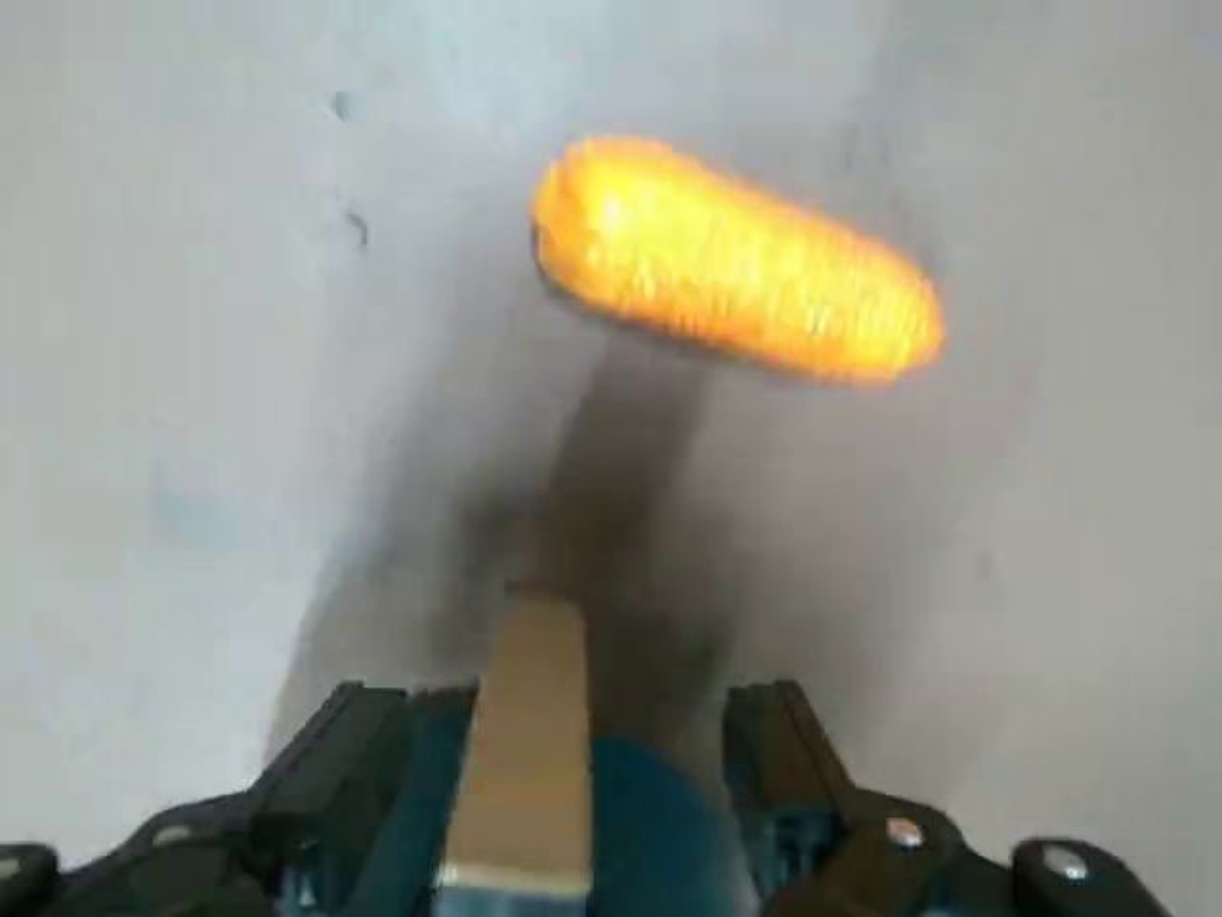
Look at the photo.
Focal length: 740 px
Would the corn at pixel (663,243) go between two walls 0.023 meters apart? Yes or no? No
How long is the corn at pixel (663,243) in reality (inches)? Estimated 5.3 inches.
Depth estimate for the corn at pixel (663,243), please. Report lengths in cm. Approximately 20.3 centimeters.
